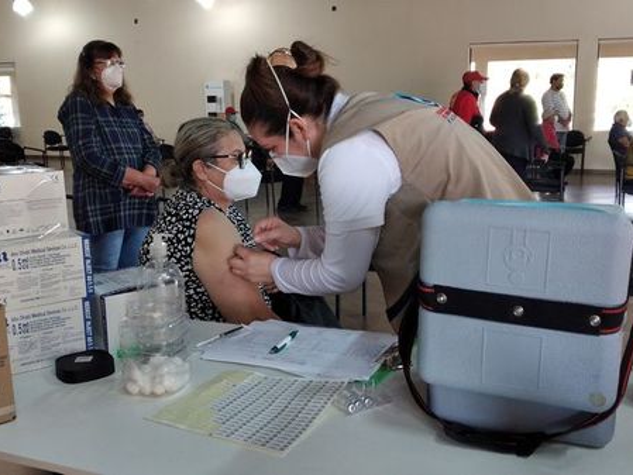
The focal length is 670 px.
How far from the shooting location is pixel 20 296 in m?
1.30

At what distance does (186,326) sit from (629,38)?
904cm

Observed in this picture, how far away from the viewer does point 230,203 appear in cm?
206

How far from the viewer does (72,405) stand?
3.93 feet

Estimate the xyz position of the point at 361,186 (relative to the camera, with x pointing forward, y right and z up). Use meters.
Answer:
(1.32, 0.09, 0.10)

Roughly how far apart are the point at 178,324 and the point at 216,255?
0.39 m

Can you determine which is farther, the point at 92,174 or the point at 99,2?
the point at 99,2

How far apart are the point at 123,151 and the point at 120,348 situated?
5.59ft

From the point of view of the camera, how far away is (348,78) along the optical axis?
34.2ft

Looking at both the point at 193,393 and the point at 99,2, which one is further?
the point at 99,2

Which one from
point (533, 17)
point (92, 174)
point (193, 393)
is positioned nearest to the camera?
point (193, 393)

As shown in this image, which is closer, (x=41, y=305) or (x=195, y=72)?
(x=41, y=305)

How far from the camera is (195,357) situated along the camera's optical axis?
1.39 metres

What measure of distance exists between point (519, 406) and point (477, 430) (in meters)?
0.08

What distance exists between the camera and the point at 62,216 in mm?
1394

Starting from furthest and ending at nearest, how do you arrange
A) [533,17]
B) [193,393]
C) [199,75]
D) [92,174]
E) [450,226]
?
1. [199,75]
2. [533,17]
3. [92,174]
4. [193,393]
5. [450,226]

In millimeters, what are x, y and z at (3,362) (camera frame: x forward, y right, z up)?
(1143, -526, -211)

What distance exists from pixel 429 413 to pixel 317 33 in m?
10.1

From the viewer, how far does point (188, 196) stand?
1.90 m

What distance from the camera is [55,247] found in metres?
1.32

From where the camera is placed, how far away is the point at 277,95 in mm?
1438

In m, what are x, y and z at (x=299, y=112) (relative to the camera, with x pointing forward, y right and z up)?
(1.47, -0.04, 0.27)

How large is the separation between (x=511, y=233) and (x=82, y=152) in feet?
7.55
